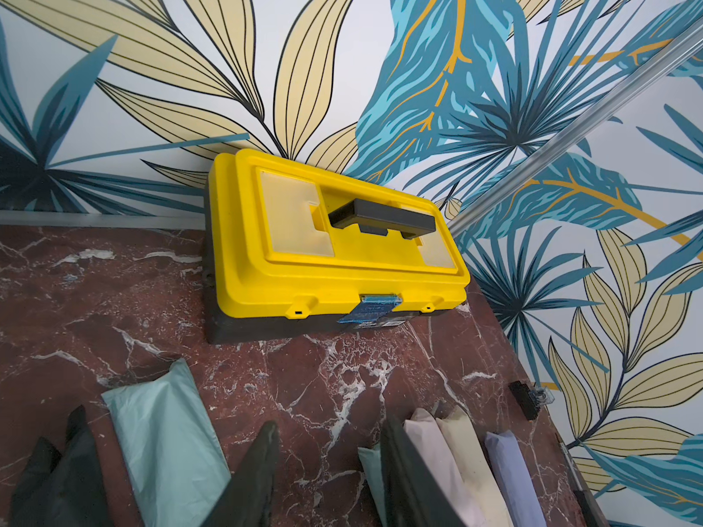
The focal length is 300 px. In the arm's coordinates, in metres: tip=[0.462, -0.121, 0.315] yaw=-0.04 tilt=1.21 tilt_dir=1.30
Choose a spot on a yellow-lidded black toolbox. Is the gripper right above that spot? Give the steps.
Yellow-lidded black toolbox: at (332, 253)
Going straight down, the gripper lands at: (178, 485)
Gap right in the picture ≈ 0.067 m
Gap up in the picture ≈ 0.177 m
Picture right, in the arm's axes = (cos(yaw), sin(yaw)) = (cos(-0.04), sin(-0.04)) = (0.999, -0.040)
Picture up, in the arm's axes = (-sin(yaw), cos(yaw)) = (0.040, 0.999)
Move = gap right × picture right + gap up × picture up = 0.067 × (0.999, -0.040) + 0.177 × (0.040, 0.999) = (0.074, 0.174) m
Target = tip + move = (0.462, -0.121) + (0.074, 0.174) = (0.536, 0.053) m
Distance to move = √(0.074² + 0.174²) = 0.189 m
Lined up (within 0.02 m)? 0.189 ≥ 0.02, so no
